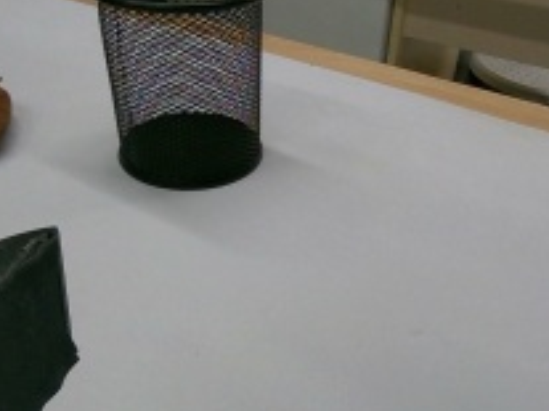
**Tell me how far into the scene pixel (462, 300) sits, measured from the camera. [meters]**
around 0.245 meters

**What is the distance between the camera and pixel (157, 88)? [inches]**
around 11.1 inches

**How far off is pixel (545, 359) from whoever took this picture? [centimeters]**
around 21.9 centimeters

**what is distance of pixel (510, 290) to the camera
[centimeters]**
around 25.2 centimeters

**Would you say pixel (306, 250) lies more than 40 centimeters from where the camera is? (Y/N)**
N

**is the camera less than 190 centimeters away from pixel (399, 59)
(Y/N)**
Y

